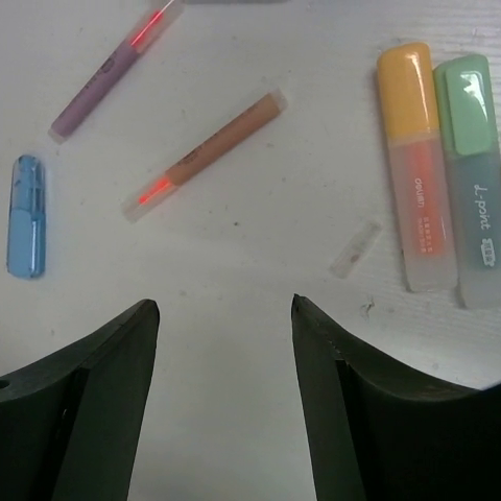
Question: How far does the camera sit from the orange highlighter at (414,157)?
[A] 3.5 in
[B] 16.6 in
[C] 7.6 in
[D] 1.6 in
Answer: [C]

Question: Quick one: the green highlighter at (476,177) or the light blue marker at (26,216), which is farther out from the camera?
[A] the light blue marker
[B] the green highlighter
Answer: [A]

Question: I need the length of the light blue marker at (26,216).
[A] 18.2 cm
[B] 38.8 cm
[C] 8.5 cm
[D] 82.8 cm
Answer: [C]

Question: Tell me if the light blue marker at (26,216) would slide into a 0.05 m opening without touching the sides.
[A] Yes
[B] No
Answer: [A]

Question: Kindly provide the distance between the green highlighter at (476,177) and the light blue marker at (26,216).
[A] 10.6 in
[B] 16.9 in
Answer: [A]

